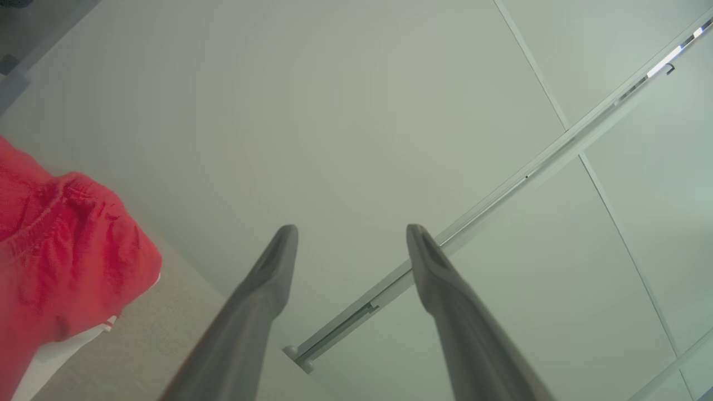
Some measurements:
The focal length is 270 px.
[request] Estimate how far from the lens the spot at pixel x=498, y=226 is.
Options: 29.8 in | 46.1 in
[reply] 29.8 in
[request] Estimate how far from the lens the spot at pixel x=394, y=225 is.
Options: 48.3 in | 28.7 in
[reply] 28.7 in
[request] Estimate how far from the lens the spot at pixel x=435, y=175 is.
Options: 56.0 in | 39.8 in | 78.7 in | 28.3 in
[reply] 28.3 in
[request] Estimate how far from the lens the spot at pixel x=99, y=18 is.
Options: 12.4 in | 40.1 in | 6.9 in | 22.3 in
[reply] 22.3 in
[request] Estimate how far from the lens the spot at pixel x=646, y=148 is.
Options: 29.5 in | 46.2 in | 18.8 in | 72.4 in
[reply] 29.5 in
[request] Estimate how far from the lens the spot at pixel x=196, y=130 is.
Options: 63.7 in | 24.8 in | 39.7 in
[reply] 24.8 in
